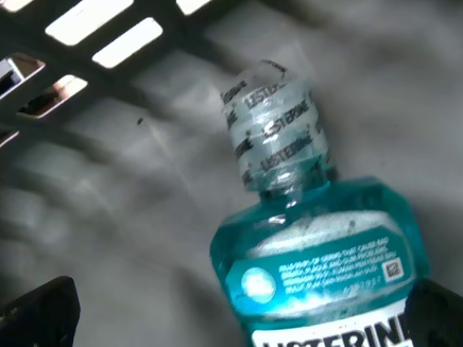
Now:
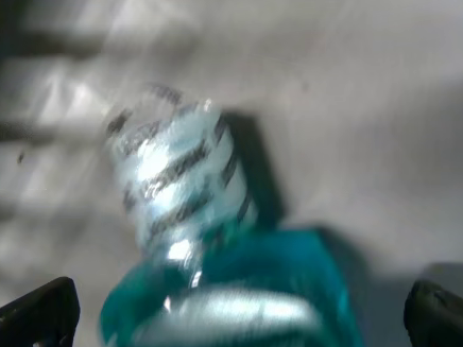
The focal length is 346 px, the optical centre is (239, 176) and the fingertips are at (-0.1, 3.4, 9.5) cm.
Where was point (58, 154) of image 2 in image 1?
[173, 132]
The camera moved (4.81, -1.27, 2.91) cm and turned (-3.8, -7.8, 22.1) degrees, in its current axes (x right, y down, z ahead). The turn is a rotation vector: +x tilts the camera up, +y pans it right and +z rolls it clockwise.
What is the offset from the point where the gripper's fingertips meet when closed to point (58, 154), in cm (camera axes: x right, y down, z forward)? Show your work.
Same point in image 1: (173, 132)
Lens distortion: small
Without the rotation = (173, 132) rotated by (3.8, 7.8, -22.1) degrees = (204, 129)
Shift in x = 204 − 58 = 146 px
Pixels from centre = 204 − 239 = -35 px
Depth = (focal length × move right − pixels from centre × move ahead) ÷ shift = (346 × 4.81 − (-35) × 2.91) ÷ 146 = (1664.26 − (-101.85)) ÷ 146 = 1766.11 ÷ 146 = 12.1 cm
Right of the camera = (x − centre x) × depth ÷ focal length = (58 − 239) × 12.1 ÷ 346 = -6.3 cm
Down from the camera = (y − centre y) × depth ÷ focal length = (154 − 176) × 12.1 ÷ 346 = -0.8 cm
From the fingertips = (right, down, depth) − fingertips = (-6.3, -0.8, 12.1) − (-0.1, 3.4, 9.5) = (-6.2, -4.2, 2.6) cm
Would closing now pinch that exact spot? no
